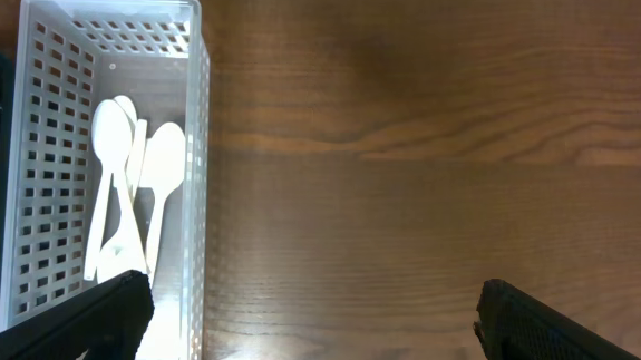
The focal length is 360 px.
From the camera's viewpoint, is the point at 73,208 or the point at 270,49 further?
the point at 270,49

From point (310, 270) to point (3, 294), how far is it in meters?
0.230

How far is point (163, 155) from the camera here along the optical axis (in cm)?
32.8

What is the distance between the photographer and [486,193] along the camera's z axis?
362 millimetres

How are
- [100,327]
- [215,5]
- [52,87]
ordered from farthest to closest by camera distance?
[215,5], [52,87], [100,327]

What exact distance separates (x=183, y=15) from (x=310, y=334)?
29.5cm

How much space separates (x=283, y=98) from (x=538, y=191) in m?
0.271

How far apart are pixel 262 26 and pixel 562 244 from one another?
0.369 meters

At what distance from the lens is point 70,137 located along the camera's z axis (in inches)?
11.69

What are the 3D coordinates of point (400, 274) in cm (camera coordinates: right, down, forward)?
(7.7, 9.1, 35.2)

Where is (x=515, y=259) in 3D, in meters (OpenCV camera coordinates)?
(0.192, 0.078, 0.362)

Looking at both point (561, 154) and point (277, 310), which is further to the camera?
point (561, 154)

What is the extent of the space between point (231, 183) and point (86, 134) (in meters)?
0.138

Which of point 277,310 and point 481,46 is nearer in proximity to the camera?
point 277,310

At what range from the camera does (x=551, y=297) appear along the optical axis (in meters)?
0.364

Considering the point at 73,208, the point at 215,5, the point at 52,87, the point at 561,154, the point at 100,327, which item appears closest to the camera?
the point at 100,327

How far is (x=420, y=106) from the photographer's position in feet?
1.177

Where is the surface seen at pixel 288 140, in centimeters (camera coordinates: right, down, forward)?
(-3.1, -3.8, 34.7)

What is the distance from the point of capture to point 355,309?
34.7 centimetres

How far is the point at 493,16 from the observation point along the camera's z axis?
1.209ft

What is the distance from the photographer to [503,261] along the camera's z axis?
0.361m

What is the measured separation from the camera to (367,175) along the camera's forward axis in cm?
35.2

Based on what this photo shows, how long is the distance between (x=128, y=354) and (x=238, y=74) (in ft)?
0.975
